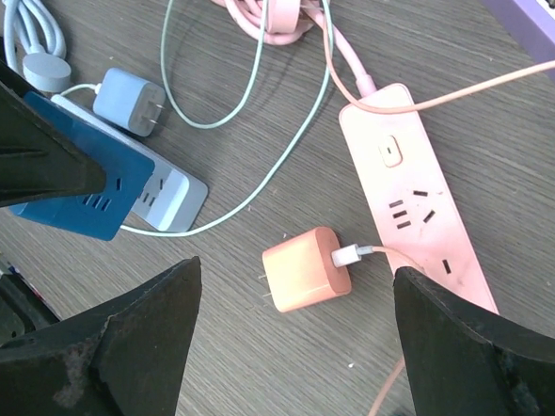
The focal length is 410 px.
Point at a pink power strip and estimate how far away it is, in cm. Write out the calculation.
Position in the image: (408, 195)
Opposite edges: (378, 227), (452, 197)
Apparent size = √((452 - 378)² + (227 - 197)²) = 80 px
Actual size ≈ 4.3 cm
Distance from the camera = focal length · actual size / apparent size = 410 · 4.3 / 80 = 22.0 cm
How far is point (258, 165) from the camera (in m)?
0.295
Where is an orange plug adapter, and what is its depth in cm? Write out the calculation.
Position in the image: (306, 280)
Opposite edges: (295, 237), (315, 302)
Apparent size = √((315 - 295)² + (302 - 237)²) = 68 px
Actual size ≈ 4.1 cm
Distance from the camera = focal length · actual size / apparent size = 410 · 4.1 / 68 = 24.7 cm
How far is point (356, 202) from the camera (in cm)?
26.5
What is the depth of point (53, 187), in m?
0.203
